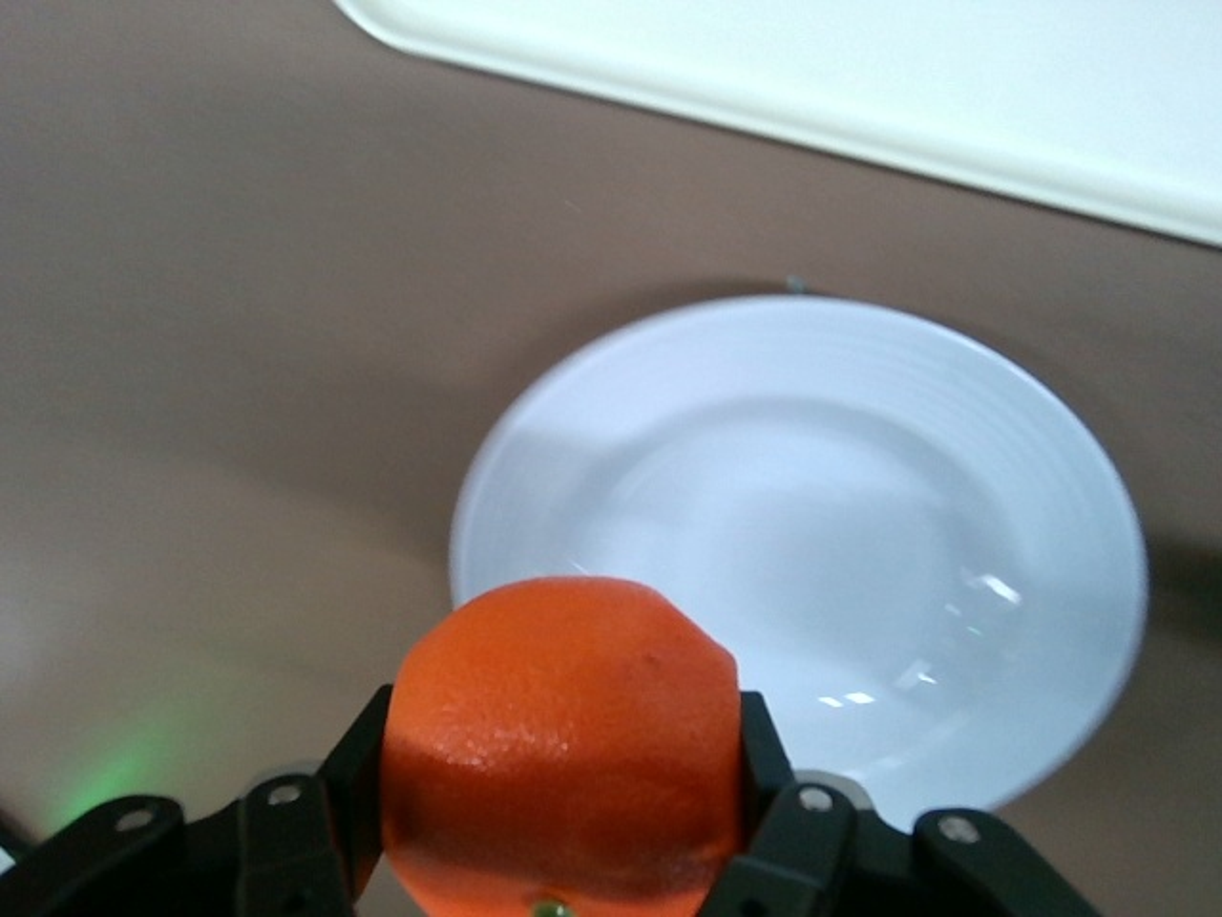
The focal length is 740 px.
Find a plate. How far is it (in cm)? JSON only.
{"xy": [881, 514], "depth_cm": 24.8}
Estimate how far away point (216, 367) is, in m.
0.279
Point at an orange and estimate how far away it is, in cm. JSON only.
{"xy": [562, 740], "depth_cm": 11.5}
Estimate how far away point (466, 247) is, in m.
0.241
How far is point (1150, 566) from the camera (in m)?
0.247
